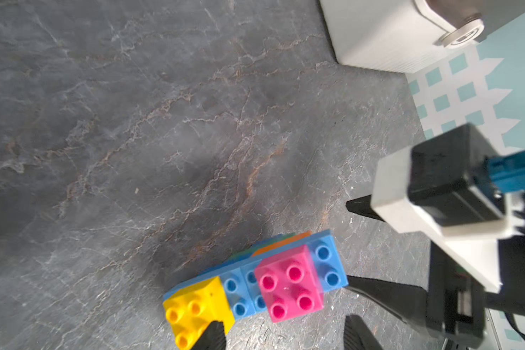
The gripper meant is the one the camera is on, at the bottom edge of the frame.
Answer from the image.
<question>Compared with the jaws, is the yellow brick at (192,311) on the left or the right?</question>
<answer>left</answer>
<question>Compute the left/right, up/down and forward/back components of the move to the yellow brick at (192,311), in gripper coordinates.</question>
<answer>5.3 cm to the left, 3.1 cm down, 3.6 cm forward</answer>
